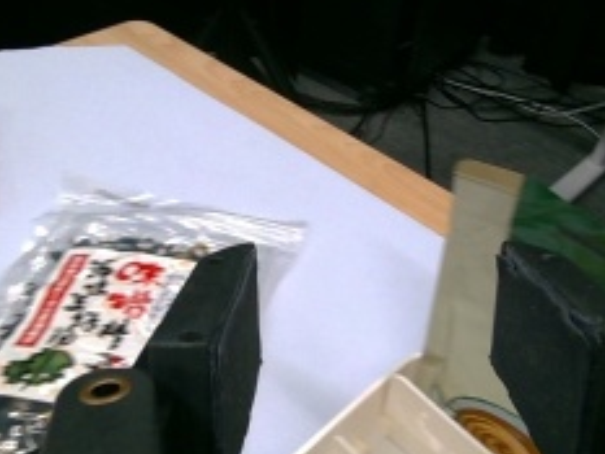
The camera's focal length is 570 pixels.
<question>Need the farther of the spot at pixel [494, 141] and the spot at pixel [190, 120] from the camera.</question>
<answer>spot at pixel [494, 141]</answer>
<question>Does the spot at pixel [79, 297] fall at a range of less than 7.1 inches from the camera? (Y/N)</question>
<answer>N</answer>
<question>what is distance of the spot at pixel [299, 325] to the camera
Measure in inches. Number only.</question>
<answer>15.1</answer>
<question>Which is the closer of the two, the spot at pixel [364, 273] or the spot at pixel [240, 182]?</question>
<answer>spot at pixel [364, 273]</answer>
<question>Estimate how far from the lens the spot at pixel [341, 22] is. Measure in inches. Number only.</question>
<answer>66.5</answer>
